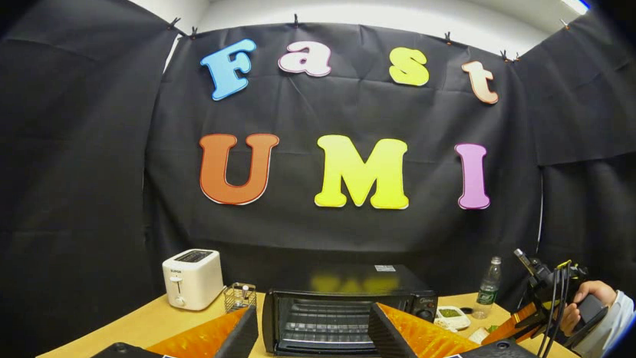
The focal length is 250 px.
In this image, the depth of point [123, 163] is roughly 67.8 cm.
In this image, the depth of point [199, 228] is roughly 79.4 cm.
In this image, the depth of point [211, 341] is roughly 8.3 cm.
In this image, the depth of point [304, 34] is roughly 95.3 cm.
In this image, the depth of point [248, 41] is roughly 95.2 cm.
